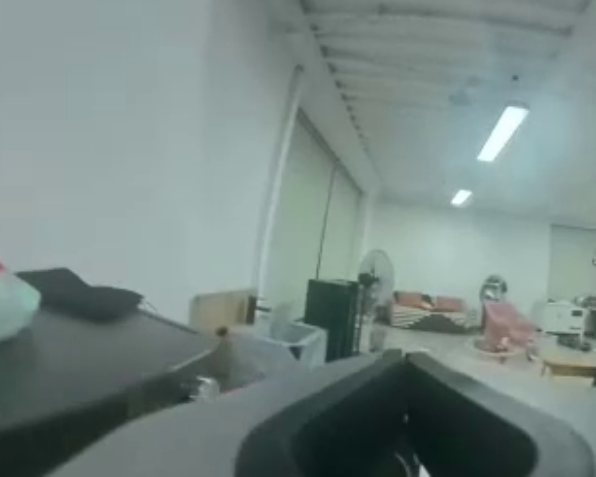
> What's the range from the camera to the point at (565,39)? Round it. Say it as you would aloud.
four feet
> Okay, the point at (488,140) versus the point at (517,175): which one's closer to the camera?
the point at (488,140)
> Can you tell how far the point at (177,144) is from the camera? Round it. Say it as you would aloud.
four feet
> Say the depth of the point at (369,194). Round it. Say it as you would aloud.
twenty feet
> Along the viewing direction, how far away is the point at (317,322)? Round it. Say it as you would aloud.
nine feet
> From the camera, how far is the point at (195,324)? Round it. Say it as you would aloud.
five feet
